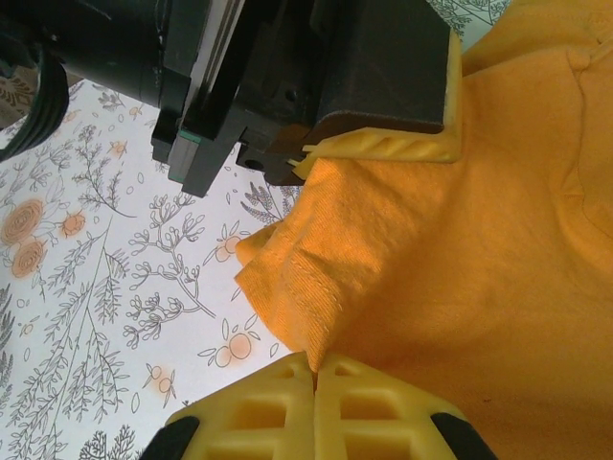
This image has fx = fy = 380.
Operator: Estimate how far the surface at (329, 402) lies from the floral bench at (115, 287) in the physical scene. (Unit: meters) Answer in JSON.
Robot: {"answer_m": 0.198}
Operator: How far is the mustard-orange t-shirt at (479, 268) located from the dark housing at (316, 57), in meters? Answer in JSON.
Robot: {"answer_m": 0.105}
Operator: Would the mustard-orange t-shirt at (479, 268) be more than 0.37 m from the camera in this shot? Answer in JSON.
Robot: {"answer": false}
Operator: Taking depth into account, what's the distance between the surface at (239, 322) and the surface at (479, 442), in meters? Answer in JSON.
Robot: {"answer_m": 0.148}
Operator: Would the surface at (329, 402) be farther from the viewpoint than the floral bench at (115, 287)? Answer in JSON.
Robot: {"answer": false}
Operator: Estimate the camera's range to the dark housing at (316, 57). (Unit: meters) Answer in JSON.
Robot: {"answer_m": 0.096}
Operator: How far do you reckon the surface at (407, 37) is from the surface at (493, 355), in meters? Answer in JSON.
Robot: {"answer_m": 0.116}
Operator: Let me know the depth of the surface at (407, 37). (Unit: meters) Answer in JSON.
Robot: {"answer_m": 0.100}
